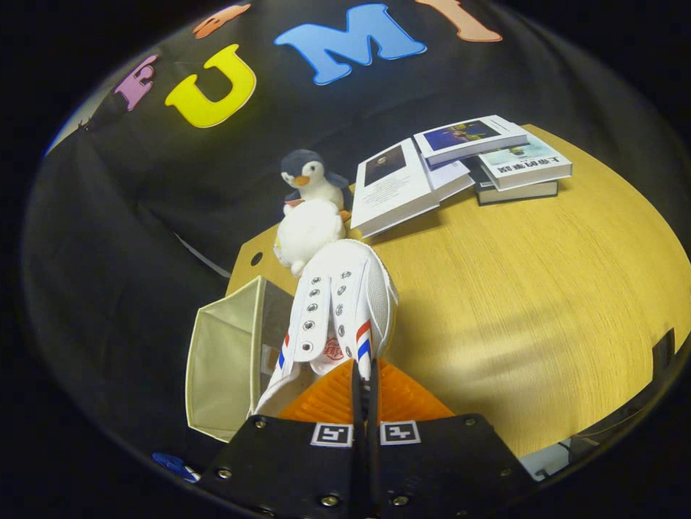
the plush penguin @ 305,171 z distance from camera - 495 millimeters
the point at 232,112 z distance from camera - 551 millimeters
the wooden table @ 545,303 z distance from camera - 222 millimeters
the point at 506,213 z distance from camera - 341 millimeters
the beige storage box @ 225,360 z distance from camera - 347 millimeters
the point at 278,111 z distance from camera - 574 millimeters
farther from camera (the point at 240,301 vs the point at 365,362) - the point at 240,301
the point at 490,145 depth estimate - 357 millimeters
